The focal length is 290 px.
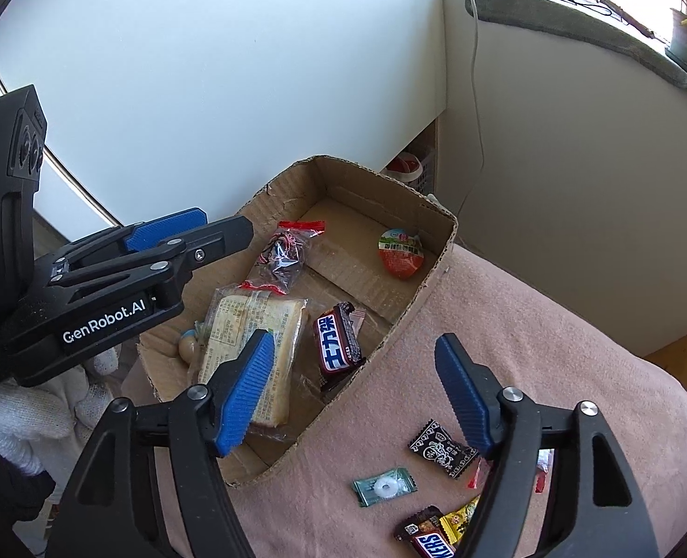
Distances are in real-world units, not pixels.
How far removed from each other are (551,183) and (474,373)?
1.986ft

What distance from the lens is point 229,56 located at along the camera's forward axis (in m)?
0.190

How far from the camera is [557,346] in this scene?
18.9 cm

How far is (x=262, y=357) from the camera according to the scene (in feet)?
0.356

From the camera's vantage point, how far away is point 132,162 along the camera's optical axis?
18.3cm

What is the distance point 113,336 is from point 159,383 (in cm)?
16.3

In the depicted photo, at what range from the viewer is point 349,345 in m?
0.188

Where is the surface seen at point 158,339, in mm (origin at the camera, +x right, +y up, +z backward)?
(-177, -60, -229)

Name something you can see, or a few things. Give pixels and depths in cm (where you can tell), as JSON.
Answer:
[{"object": "pink blanket", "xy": [560, 332], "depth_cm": 19.3}, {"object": "yellow sachet", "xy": [460, 520]}]

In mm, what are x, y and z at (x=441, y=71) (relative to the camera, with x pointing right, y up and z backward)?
(199, 422, -448)

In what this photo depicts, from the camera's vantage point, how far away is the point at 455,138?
0.586 meters

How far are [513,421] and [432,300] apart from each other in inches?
7.07

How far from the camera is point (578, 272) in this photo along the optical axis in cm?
56.8

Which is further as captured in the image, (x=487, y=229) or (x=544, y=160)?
(x=487, y=229)

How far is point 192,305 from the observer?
0.250 metres

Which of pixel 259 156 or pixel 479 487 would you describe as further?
pixel 259 156

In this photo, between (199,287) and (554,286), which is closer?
(199,287)

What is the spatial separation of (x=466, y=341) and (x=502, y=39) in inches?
20.01
